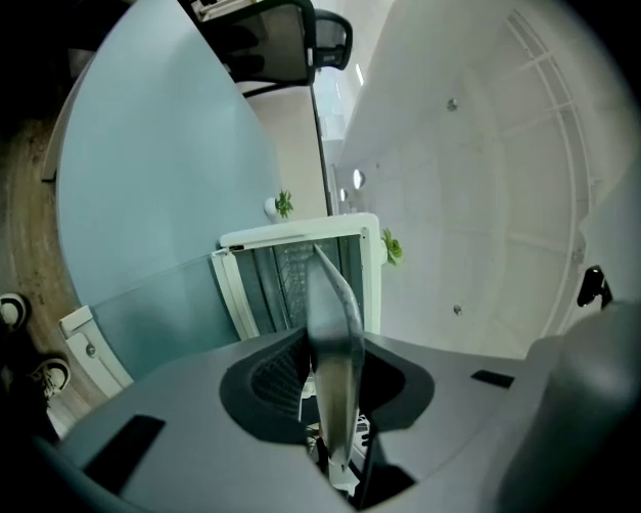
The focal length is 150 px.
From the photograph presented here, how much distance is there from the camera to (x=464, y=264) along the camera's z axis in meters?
2.317

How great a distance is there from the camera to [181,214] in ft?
0.533

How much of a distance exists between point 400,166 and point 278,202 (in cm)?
414.5

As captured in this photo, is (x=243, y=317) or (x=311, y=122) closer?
(x=243, y=317)

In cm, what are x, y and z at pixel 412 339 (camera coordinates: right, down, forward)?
(224.1, 205.2, 318.9)

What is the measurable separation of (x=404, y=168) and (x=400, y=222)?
145.3 centimetres

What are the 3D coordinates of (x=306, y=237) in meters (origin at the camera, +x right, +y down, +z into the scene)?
(-0.021, -0.028, 0.227)

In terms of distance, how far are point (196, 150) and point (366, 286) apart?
14.32 inches

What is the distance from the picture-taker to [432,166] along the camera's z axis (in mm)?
2472

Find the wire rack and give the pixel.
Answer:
(292, 274)

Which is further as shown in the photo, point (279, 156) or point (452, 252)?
point (452, 252)

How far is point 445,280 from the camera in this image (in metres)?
2.854

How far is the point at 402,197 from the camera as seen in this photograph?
3640 mm

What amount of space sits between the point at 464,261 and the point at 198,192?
142.65 inches

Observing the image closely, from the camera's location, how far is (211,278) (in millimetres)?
214

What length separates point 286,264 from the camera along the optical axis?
0.470 metres

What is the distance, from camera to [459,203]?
2177 mm

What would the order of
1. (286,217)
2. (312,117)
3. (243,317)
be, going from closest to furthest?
(243,317), (286,217), (312,117)
